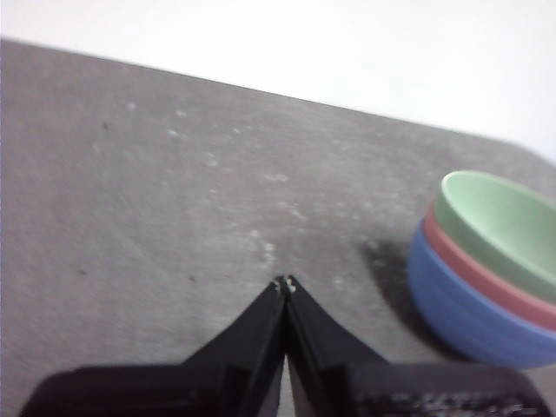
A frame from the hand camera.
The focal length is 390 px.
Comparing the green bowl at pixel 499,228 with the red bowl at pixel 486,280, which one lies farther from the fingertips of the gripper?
green bowl
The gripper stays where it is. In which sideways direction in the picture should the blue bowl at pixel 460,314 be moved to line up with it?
left
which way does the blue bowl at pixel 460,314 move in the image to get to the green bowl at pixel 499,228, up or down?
up
